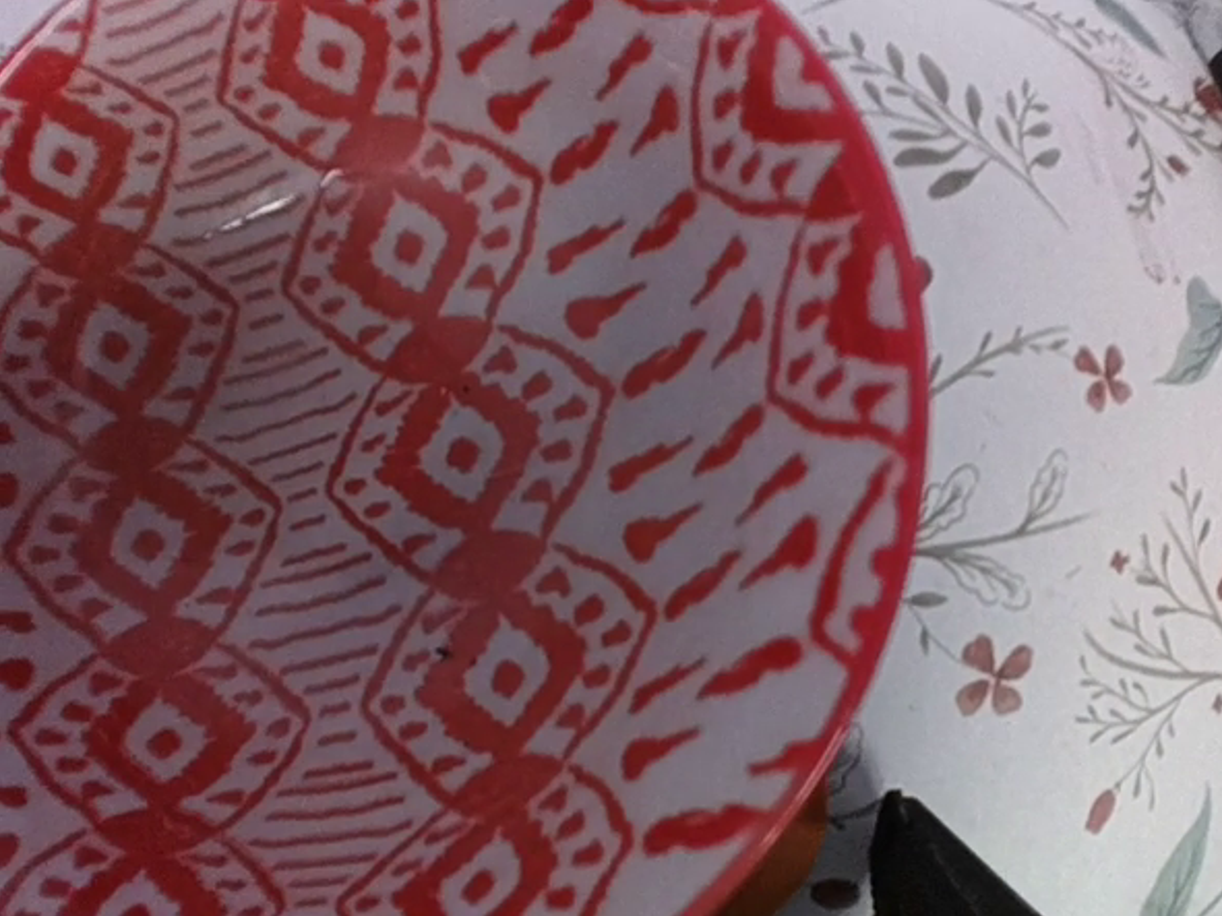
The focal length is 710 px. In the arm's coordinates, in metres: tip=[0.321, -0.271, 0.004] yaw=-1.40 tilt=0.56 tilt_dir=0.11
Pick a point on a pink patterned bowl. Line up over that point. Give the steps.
Pink patterned bowl: at (464, 377)
Going straight down, the gripper lands at: (655, 831)
Offset right in the image ≈ -0.026 m
Offset up in the image ≈ 0.064 m
Image right, in the arm's axes = (cos(yaw), sin(yaw)) = (cos(-1.40), sin(-1.40)) = (0.170, -0.985)
Image up, in the arm's axes = (-sin(yaw), cos(yaw)) = (0.985, 0.170)
Move = offset right × image right + offset up × image up = -0.026 × (0.170, -0.985) + 0.064 × (0.985, 0.170) = (0.059, 0.036) m
New position = tip + move = (0.321, -0.271) + (0.059, 0.036) = (0.380, -0.235) m
Distance to move = √(0.059² + 0.036²) = 0.069 m
Lined up before moving (within 0.02 m)? 0.069 ≥ 0.02, so no
